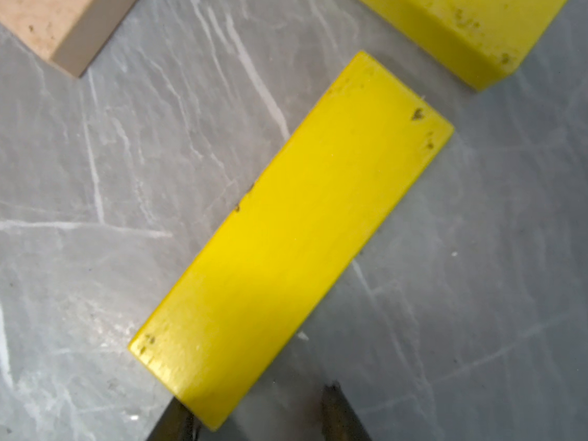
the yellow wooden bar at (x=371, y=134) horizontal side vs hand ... right
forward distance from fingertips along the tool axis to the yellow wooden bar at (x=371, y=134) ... 2.2 cm
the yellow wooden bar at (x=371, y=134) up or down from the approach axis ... up
